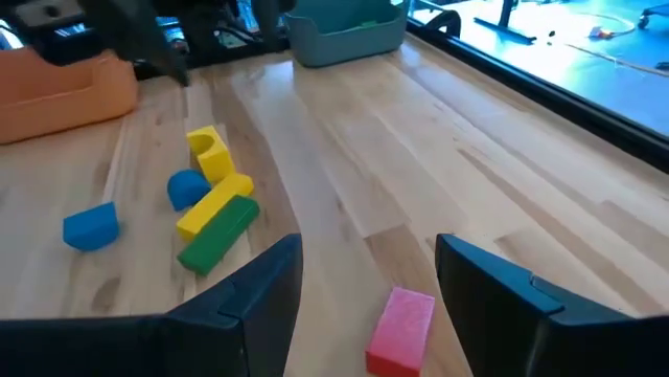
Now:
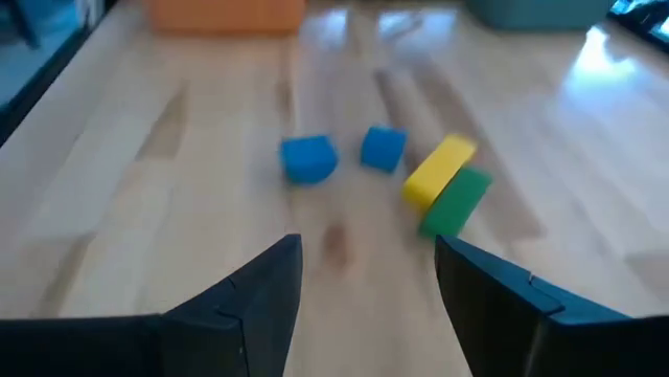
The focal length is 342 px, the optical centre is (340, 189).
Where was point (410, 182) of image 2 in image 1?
[179, 224]
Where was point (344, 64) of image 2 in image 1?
[167, 132]
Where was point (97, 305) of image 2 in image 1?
out of view
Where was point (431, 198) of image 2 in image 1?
[194, 233]
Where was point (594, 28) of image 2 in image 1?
[404, 47]
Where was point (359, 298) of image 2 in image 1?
hidden
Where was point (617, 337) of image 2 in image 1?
on the gripper
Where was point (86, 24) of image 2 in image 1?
out of view
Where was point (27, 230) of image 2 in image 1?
out of view
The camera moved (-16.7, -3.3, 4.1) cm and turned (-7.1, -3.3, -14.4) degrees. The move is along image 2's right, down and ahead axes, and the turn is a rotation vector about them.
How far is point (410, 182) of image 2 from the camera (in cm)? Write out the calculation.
Match in image 1: (179, 224)
Lens distortion: small
Without the rotation = (179, 224) rotated by (7.1, 3.3, 14.4) degrees = (204, 144)
Parallax in x = 204 − 410 = -206 px
Pixels from centre = 204 − 340 = -136 px
Depth = (focal length × move right − pixels from centre × move ahead) / parallax = (342 × (-16.7) − (-136) × 4.1) / (-206) = (-5711.4 − (-557.6)) / (-206) = -5153.8 / (-206) = 25.0 cm
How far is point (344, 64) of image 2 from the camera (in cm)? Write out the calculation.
Match in image 1: (167, 132)
Lens distortion: small
Without the rotation = (167, 132) rotated by (7.1, 3.3, 14.4) degrees = (210, 50)
Parallax in x = 210 − 344 = -134 px
Pixels from centre = 210 − 340 = -130 px
Depth = (focal length × move right − pixels from centre × move ahead) / parallax = (342 × (-16.7) − (-130) × 4.1) / (-134) = (-5711.4 − (-533)) / (-134) = -5178.4 / (-134) = 38.6 cm
